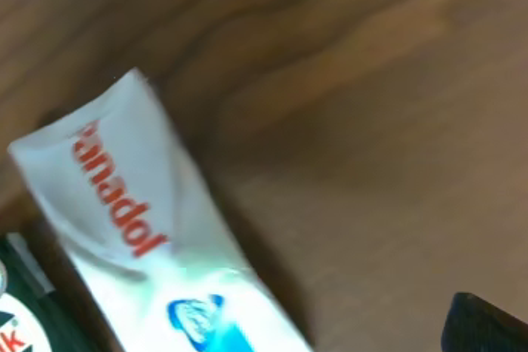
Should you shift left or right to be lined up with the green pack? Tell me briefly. Left, judging by the image.
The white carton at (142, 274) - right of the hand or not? No.
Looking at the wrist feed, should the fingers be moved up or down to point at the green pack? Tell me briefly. Down, in the image.
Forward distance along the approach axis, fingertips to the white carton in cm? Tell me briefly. Something like 4.2 centimeters.
